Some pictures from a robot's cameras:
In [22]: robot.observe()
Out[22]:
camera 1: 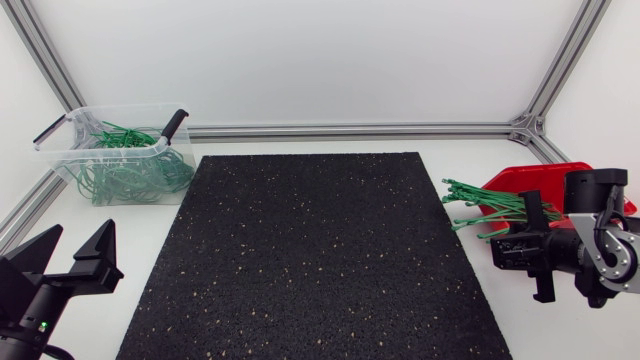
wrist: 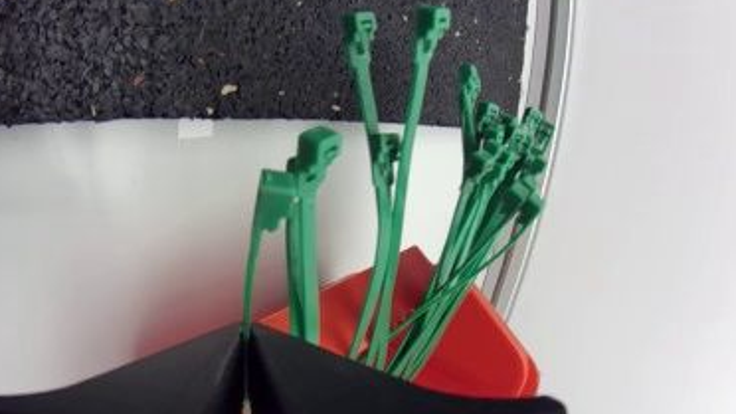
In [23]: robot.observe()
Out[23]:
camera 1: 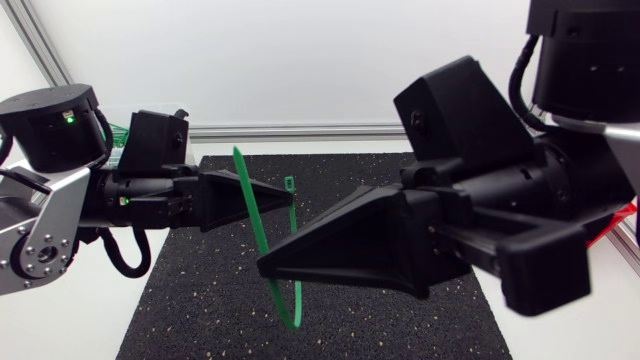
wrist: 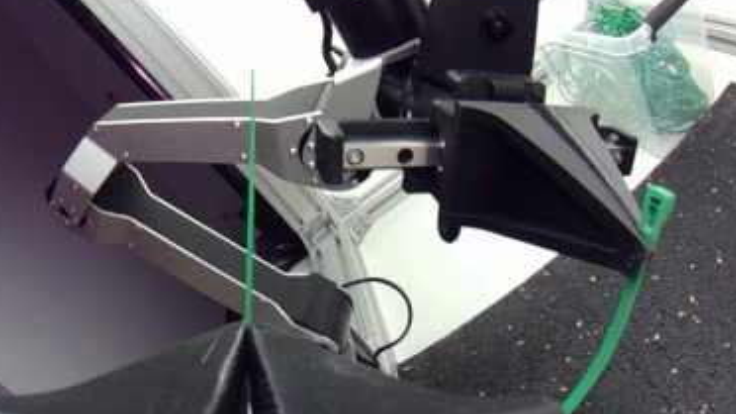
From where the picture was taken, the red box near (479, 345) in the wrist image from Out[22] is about 20.1 centimetres away.
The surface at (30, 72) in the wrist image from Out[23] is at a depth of 175.9 centimetres.
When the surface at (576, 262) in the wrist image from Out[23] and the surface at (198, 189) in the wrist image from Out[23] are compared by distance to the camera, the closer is the surface at (576, 262) in the wrist image from Out[23].
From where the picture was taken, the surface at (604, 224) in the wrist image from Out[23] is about 12.3 centimetres away.
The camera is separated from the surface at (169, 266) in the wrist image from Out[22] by 15.5 centimetres.
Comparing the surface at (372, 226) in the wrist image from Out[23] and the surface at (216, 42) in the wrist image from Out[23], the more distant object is the surface at (372, 226) in the wrist image from Out[23].
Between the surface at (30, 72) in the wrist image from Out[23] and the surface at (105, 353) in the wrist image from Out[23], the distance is 154.7 centimetres.
